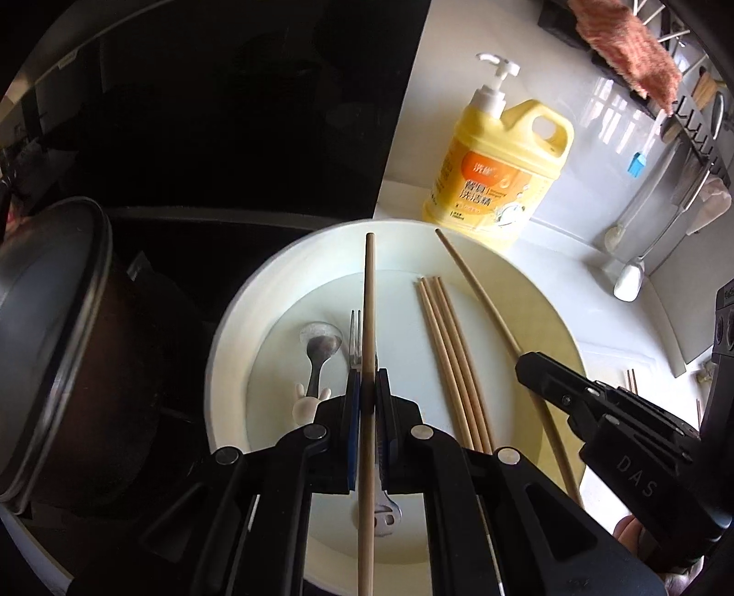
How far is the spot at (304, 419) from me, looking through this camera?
Roughly 17 centimetres from the viewpoint.

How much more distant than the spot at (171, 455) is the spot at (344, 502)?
My estimate is 3 centimetres.

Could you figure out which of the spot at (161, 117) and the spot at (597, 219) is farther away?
My answer is the spot at (597, 219).

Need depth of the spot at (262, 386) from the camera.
Somewhere near 19 centimetres.

